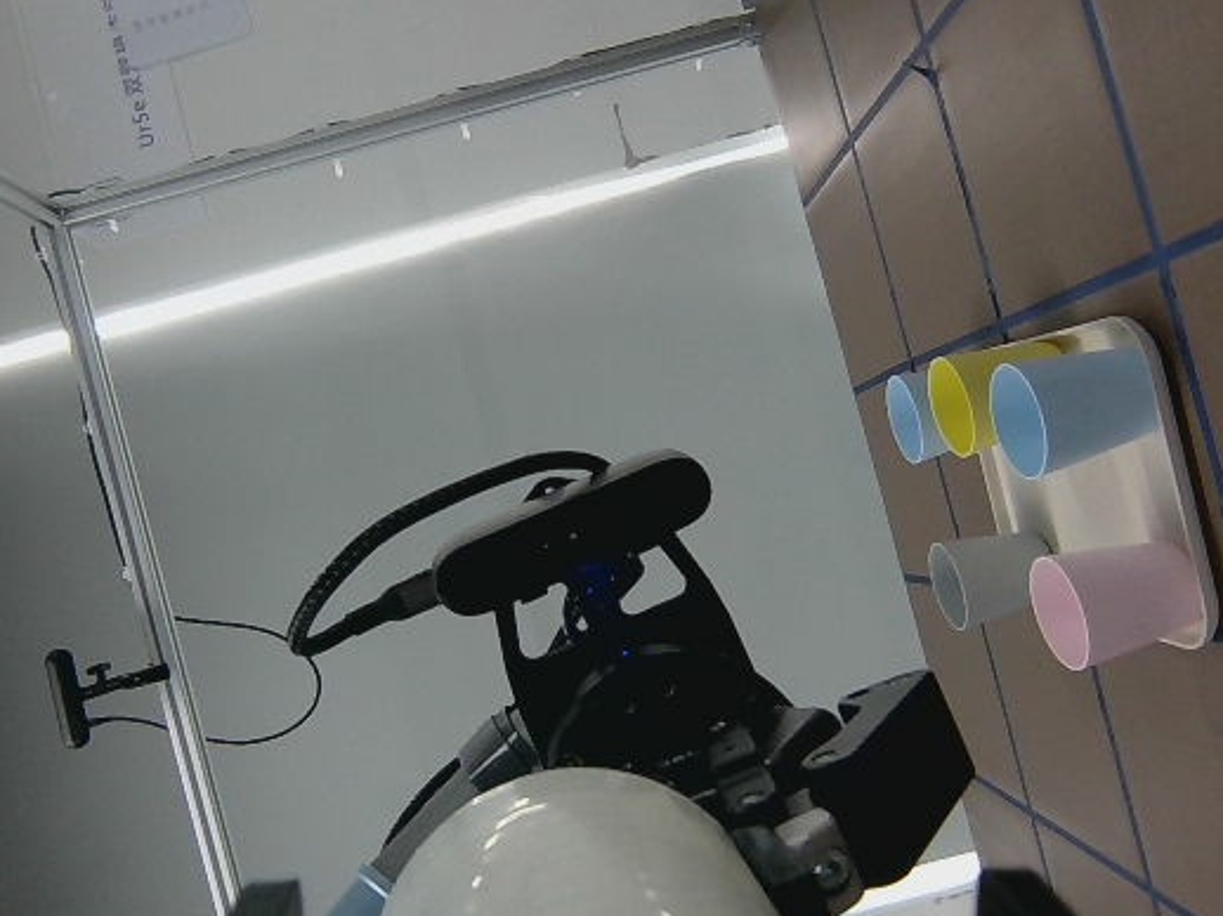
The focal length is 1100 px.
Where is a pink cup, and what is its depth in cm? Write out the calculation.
Pixel: (1106, 600)
Opposite edges: (1100, 548), (1134, 651)
Span in the image = √((1134 - 1100)² + (651 - 548)²) = 108 px
True span ≈ 6.8 cm
Distance = focal length × true span / span in the image = 1100 × 6.8 / 108 = 69.3 cm
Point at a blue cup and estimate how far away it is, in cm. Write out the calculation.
Pixel: (1063, 409)
Opposite edges: (1066, 354), (1083, 459)
Span in the image = √((1083 - 1066)² + (459 - 354)²) = 106 px
True span ≈ 6.6 cm
Distance = focal length × true span / span in the image = 1100 × 6.6 / 106 = 68.5 cm
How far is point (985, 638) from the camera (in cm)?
112.4
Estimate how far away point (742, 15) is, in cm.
138.2
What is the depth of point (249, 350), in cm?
263.3
